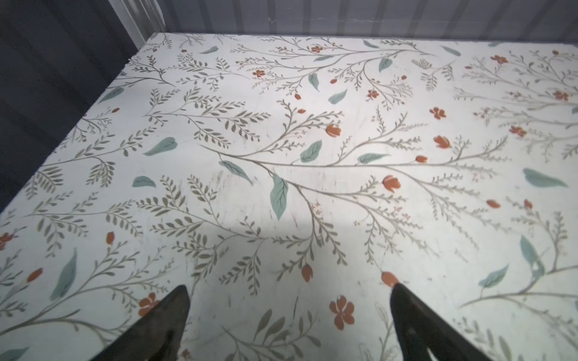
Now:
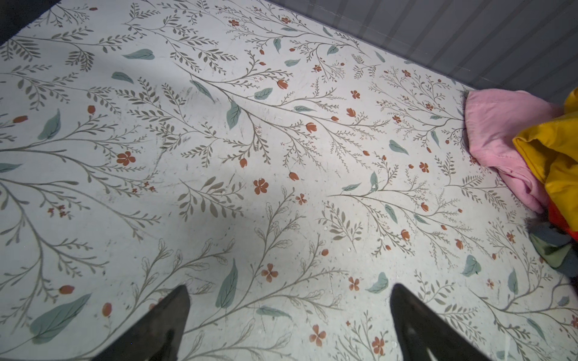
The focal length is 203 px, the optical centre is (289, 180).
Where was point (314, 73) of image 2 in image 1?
[371, 102]
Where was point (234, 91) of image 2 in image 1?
[274, 160]
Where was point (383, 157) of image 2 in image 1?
[526, 204]
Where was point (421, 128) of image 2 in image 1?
[566, 133]
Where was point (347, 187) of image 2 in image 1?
[488, 280]
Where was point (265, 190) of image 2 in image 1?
[351, 319]
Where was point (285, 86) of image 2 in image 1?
[338, 131]
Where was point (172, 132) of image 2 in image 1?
[205, 245]
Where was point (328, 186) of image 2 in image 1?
[453, 286]
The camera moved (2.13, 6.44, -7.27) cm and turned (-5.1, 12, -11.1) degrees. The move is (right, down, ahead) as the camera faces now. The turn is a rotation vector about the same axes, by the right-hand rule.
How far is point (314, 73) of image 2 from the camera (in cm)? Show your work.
Same point in image 1: (371, 102)
Lens distortion: small, but non-square pixels can throw off triangulation
Depth by eye: about 31.1 cm
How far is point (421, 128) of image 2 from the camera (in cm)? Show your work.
Same point in image 1: (566, 133)
Lens distortion: small
With the camera's turn undone = (566, 133) rotated by (5.1, -12, 11.1) degrees = (477, 166)
Shift in x = 477 - 421 = 56 px
Pixels from centre = 477 - 289 = 188 px
Depth = (focal length * move right - pixels from centre * move ahead) / shift = (203 * 2.13 - 188 * (-7.27)) / 56 = (432.39 - (-1366.76)) / 56 = 1799.15 / 56 = 32.1 cm
